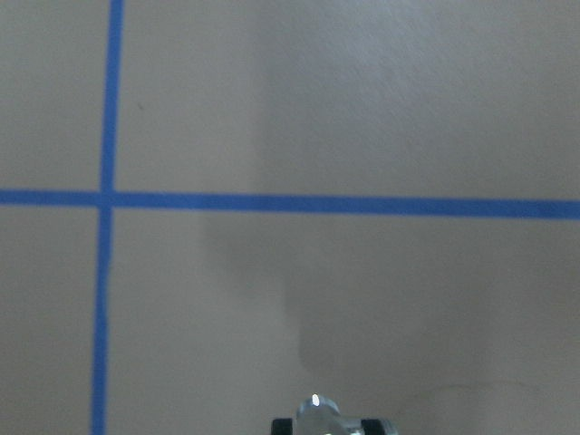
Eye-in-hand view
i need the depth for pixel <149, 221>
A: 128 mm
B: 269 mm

B

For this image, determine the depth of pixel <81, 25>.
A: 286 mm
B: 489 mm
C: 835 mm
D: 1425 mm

A

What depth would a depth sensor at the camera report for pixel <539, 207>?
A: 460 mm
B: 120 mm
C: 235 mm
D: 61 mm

C

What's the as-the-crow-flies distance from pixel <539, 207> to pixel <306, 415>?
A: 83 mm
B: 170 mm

B

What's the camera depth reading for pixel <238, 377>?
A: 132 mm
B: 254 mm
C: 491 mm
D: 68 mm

B

